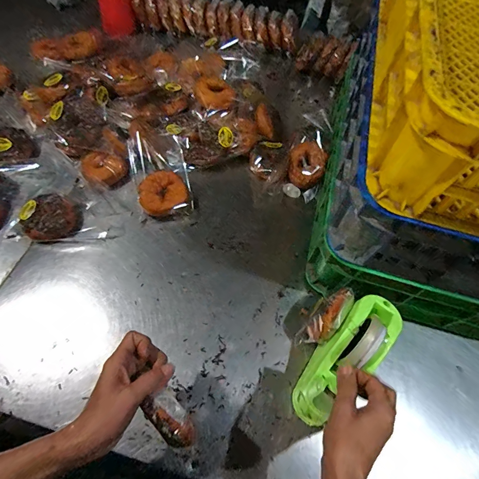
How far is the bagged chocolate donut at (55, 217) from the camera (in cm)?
61.6
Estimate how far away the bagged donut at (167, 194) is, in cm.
65.7
